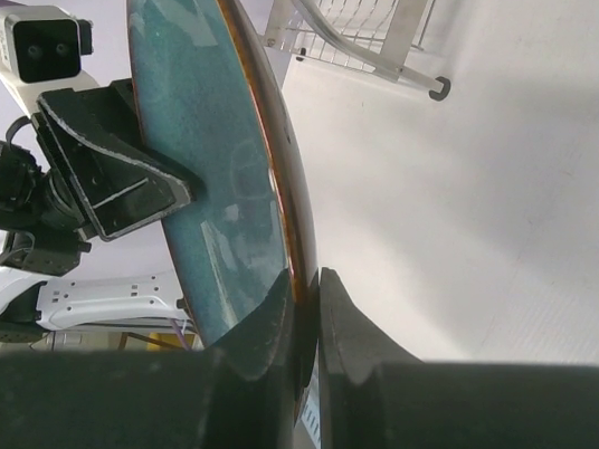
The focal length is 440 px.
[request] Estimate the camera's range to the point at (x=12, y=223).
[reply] ~13.9 inches
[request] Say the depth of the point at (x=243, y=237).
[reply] ~8.8 inches
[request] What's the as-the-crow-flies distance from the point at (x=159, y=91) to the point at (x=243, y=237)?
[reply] ~3.7 inches
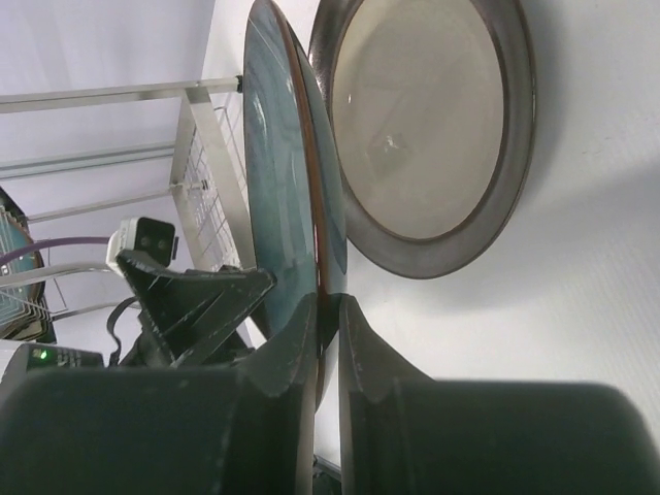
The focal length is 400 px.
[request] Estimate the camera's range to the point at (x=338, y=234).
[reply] ~5.7 inches
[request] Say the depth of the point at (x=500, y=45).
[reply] ~7.7 inches
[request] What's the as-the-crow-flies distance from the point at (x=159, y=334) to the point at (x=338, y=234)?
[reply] ~6.6 inches
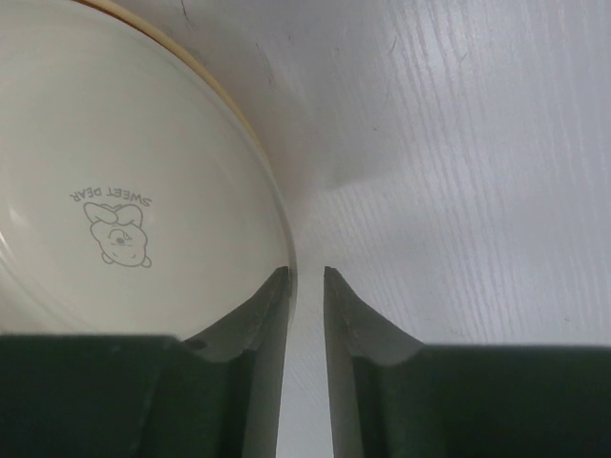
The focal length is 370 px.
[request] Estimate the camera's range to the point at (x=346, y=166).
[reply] ~6.9 inches
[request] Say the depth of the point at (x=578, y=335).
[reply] ~8.3 inches
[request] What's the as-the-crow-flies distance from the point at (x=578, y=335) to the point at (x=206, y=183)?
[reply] ~8.6 inches
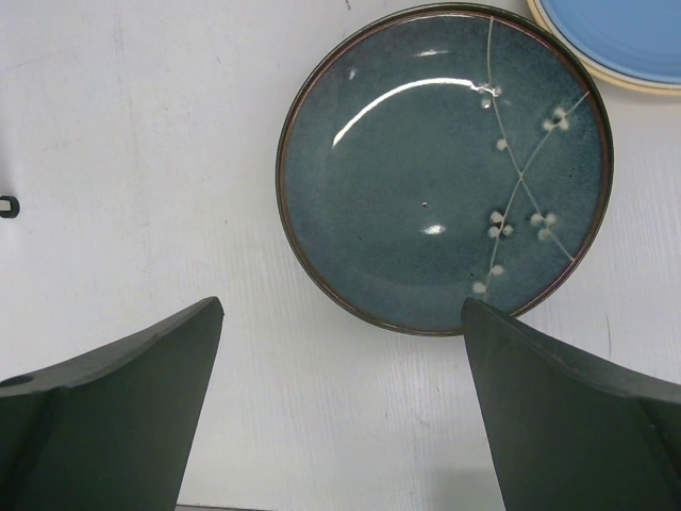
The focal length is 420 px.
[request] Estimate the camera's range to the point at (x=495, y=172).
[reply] ~11.1 inches
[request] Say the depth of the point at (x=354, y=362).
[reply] ~13.2 inches
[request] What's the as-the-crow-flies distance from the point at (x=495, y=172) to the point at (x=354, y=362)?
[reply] ~7.0 inches
